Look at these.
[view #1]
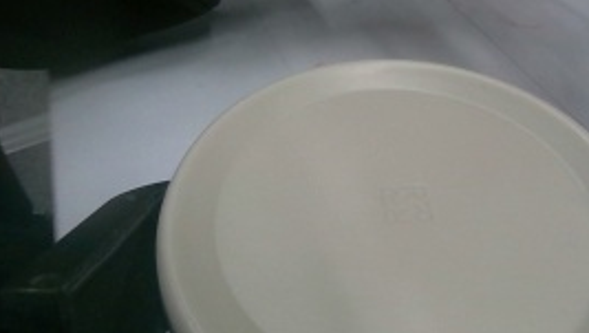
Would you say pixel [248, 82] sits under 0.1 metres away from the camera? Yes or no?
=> no
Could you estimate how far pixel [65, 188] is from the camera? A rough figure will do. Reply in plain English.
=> The camera is 0.20 metres from pixel [65, 188].
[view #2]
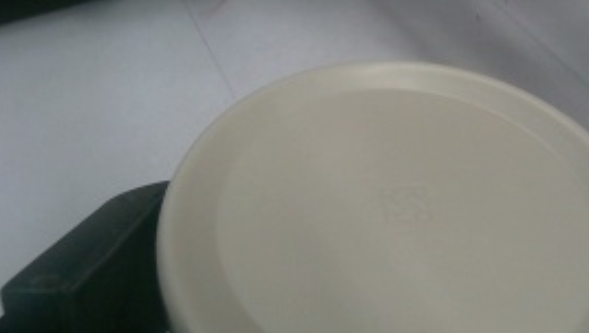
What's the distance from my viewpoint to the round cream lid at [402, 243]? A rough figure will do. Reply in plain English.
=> It's about 0.07 metres away.
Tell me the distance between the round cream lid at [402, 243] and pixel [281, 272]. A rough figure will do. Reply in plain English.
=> That's roughly 0.02 metres.
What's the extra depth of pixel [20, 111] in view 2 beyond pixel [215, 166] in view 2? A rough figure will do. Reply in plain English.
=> Roughly 0.08 metres farther from the camera.
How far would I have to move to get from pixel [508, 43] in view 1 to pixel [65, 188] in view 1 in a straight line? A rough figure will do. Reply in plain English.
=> ~0.20 metres
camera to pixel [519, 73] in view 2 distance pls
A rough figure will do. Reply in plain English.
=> 0.14 metres.
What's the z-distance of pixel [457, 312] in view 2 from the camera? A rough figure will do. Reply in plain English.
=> That's 0.06 metres.
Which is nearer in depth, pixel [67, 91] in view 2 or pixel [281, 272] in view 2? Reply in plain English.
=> Pixel [281, 272] in view 2 is nearer the lens.
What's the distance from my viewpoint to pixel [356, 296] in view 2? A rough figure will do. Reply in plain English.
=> About 0.07 metres.
